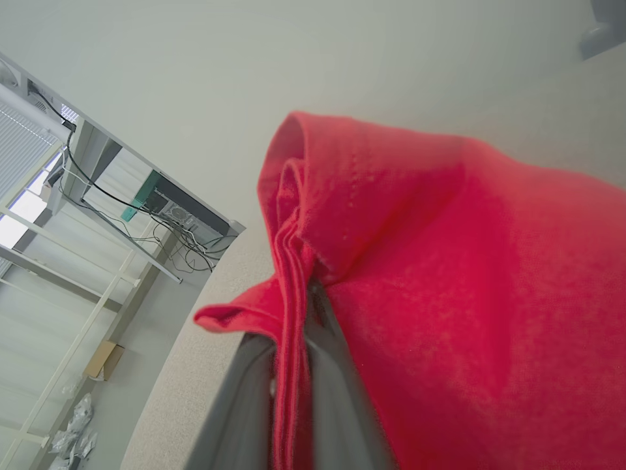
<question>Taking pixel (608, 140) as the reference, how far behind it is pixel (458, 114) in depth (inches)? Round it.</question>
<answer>12 inches</answer>
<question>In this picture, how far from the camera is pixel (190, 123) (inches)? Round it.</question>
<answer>27 inches</answer>
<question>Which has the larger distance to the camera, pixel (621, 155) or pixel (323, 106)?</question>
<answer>Pixel (323, 106)</answer>
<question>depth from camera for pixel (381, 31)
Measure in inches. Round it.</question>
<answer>18 inches</answer>
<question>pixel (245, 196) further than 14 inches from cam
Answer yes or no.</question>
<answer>Yes</answer>
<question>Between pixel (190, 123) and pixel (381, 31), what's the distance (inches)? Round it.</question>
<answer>17 inches</answer>
